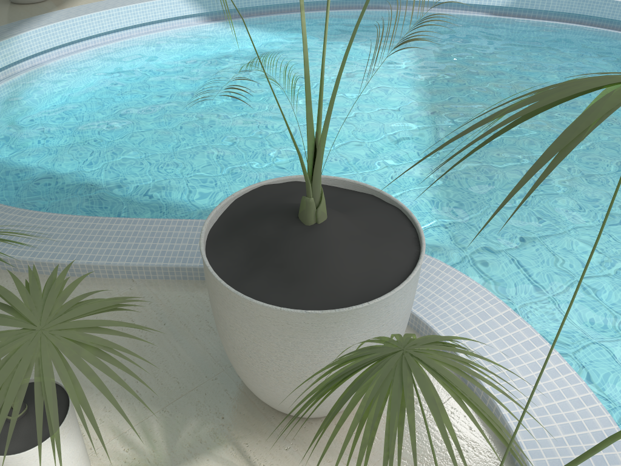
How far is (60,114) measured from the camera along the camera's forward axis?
4.29 m

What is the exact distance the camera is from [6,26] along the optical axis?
5.00 metres

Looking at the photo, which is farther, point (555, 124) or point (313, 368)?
point (555, 124)

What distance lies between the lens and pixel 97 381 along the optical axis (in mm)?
1061

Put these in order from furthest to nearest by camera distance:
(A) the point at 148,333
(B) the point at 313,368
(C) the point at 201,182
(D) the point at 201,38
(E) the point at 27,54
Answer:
(D) the point at 201,38, (E) the point at 27,54, (C) the point at 201,182, (A) the point at 148,333, (B) the point at 313,368

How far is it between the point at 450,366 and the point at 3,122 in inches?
168

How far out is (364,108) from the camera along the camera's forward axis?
4.46m

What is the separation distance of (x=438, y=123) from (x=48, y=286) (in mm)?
3617

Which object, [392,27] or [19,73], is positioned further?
[392,27]

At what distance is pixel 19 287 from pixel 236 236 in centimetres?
60

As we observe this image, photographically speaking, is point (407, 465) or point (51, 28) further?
point (51, 28)

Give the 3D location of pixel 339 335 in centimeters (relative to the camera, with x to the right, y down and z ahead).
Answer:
(7, 27, 140)

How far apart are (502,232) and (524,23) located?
446 cm

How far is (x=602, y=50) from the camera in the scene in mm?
5718

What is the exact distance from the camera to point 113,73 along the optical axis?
197 inches

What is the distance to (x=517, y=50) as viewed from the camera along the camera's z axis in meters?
5.68

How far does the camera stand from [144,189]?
343cm

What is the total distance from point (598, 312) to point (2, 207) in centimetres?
297

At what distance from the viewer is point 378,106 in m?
4.50

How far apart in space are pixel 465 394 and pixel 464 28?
619 cm

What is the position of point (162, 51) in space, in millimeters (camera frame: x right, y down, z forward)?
(-1514, -1862, 5512)

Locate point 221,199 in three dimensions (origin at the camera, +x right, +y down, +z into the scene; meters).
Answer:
(-0.55, -0.21, 3.35)

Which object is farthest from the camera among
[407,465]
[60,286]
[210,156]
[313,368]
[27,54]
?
[27,54]
